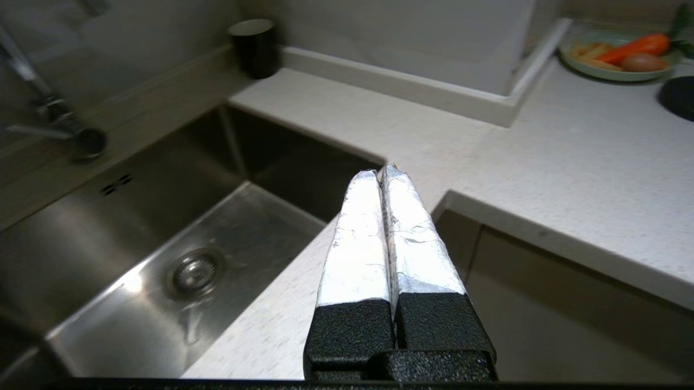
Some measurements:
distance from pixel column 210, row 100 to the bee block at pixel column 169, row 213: not in view
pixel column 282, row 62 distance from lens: 0.771 m
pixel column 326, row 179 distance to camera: 0.645 m
